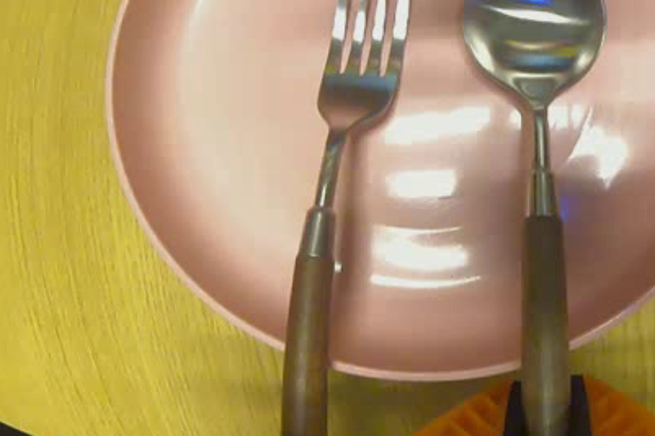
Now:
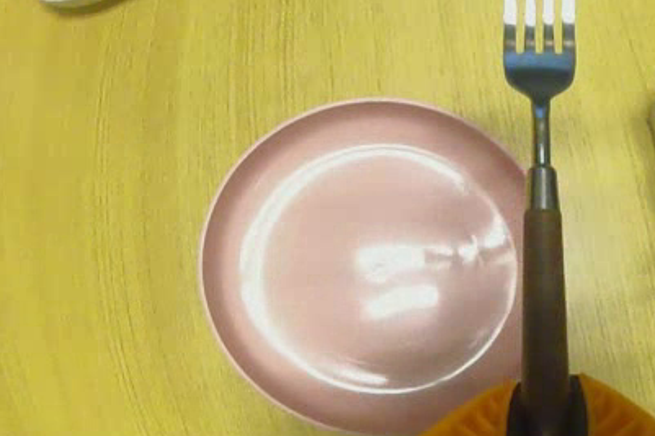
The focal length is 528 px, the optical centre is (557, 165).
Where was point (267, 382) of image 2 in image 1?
[184, 244]
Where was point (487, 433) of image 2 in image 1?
on the gripper
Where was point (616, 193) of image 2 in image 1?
out of view
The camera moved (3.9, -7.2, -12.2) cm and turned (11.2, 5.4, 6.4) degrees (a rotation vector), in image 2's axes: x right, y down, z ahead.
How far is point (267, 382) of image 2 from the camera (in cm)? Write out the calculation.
Same point in image 1: (184, 244)
Lens distortion: too large to triangulate
Estimated depth ≈ 23.2 cm
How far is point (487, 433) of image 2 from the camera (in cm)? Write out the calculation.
Same point in image 1: it moves with the camera, so can't triangulate
Estimated depth ≈ 10.6 cm
